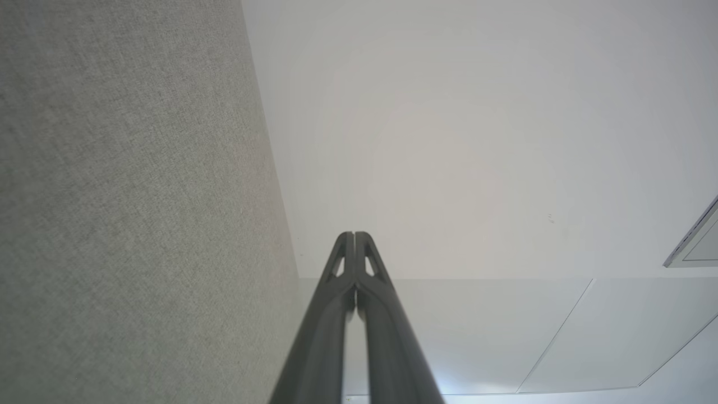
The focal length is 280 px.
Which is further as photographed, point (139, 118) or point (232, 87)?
point (232, 87)

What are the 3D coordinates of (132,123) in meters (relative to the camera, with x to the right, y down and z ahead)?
(-0.129, -0.040, 0.151)

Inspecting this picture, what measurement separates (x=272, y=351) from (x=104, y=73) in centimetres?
33.7

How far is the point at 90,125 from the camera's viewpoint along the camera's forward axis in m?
0.128

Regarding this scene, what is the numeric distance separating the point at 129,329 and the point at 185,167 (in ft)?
0.347

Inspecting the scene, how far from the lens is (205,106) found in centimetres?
21.8

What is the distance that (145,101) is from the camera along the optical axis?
0.160 m

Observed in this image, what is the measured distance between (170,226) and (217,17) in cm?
19.5

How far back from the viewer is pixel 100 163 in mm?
133

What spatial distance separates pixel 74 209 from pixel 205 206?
0.305ft

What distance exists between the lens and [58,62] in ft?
0.372

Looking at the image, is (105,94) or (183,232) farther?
(183,232)

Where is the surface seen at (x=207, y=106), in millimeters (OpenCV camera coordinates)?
(-124, -72, 223)

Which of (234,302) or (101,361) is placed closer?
(101,361)

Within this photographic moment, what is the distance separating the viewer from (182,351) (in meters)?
0.185

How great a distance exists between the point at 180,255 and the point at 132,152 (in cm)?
7.5

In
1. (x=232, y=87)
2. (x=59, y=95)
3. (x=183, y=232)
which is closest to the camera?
(x=59, y=95)

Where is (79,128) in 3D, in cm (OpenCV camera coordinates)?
(-13.2, -3.1, 12.3)

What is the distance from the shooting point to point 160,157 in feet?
0.559

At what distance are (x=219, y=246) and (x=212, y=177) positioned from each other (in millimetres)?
59

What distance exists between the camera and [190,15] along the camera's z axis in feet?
0.672

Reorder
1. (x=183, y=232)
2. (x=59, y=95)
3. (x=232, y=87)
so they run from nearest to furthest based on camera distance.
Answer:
(x=59, y=95) < (x=183, y=232) < (x=232, y=87)

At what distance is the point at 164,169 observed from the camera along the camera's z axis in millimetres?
173
